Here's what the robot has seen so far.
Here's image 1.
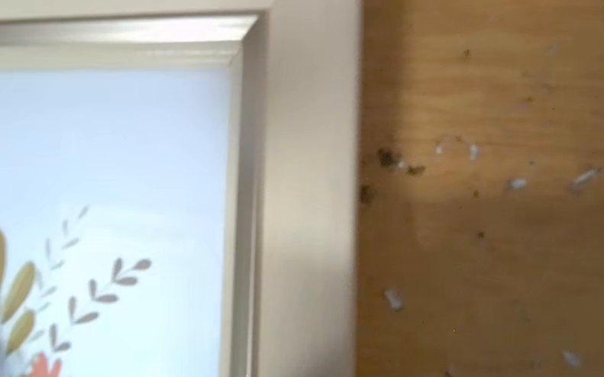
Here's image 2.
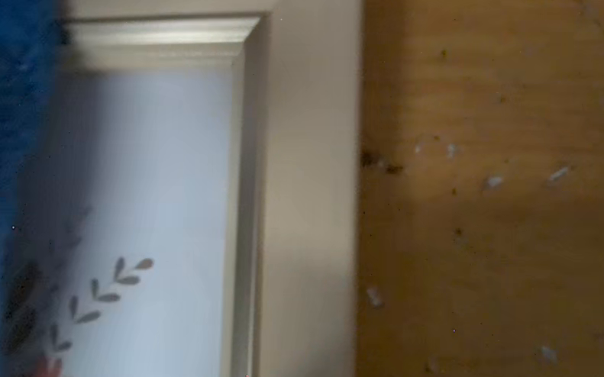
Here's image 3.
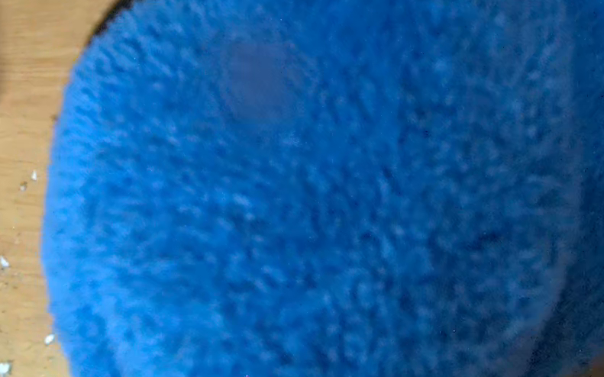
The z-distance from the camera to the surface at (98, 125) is 7.3 centimeters.
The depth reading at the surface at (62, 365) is 16.5 centimeters.
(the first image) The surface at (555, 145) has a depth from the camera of 10.2 centimeters.
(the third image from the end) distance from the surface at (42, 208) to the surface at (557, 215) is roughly 10.2 centimeters
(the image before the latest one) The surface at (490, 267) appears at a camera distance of 10.2 centimeters.
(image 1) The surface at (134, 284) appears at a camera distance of 10.1 centimeters.
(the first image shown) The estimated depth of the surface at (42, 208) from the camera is 10.4 centimeters.
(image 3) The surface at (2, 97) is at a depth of 17.6 centimeters.
